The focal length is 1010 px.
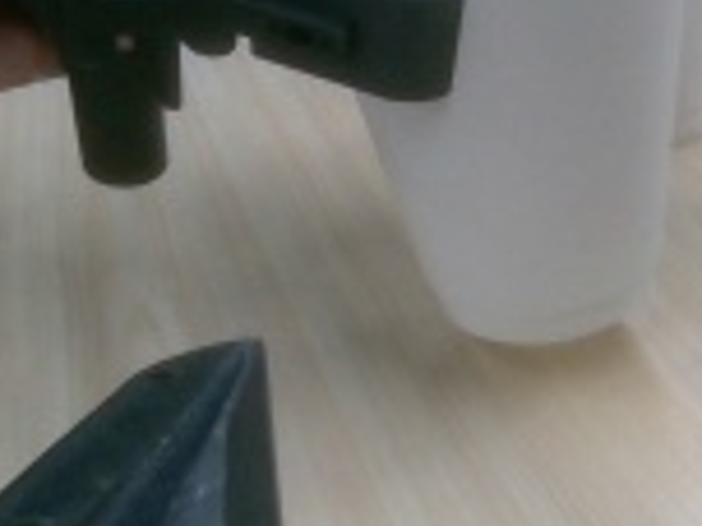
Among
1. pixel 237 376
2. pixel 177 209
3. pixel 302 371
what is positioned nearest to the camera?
pixel 237 376

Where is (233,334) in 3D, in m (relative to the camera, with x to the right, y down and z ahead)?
(-0.033, 0.021, 0.310)

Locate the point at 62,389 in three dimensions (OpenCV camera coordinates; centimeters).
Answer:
(-7.9, 3.6, 30.4)

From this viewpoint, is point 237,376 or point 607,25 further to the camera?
point 607,25

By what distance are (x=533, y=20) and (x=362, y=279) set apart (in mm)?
136

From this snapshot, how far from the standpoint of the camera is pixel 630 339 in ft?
0.895

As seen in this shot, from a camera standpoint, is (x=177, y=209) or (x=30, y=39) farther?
(x=177, y=209)

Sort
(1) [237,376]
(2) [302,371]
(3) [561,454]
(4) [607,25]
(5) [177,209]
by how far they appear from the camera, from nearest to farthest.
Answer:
(1) [237,376], (4) [607,25], (3) [561,454], (2) [302,371], (5) [177,209]

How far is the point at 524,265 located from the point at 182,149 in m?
0.212

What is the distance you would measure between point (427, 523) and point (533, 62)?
0.354 ft

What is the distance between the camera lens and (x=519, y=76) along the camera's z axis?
0.207m

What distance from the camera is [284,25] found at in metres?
0.201

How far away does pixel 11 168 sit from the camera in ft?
1.398

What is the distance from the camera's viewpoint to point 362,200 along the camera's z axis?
36.0 centimetres

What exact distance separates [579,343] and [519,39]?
0.340 feet

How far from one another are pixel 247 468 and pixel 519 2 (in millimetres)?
135

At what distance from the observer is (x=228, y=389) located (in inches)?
3.58

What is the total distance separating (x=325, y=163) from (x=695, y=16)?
14.5cm

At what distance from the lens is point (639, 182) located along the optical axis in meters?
0.229

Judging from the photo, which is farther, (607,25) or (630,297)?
(630,297)

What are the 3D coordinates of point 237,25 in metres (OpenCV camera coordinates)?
(-0.020, -0.045, 0.203)

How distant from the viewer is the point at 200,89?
0.458m

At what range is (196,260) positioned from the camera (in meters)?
0.347
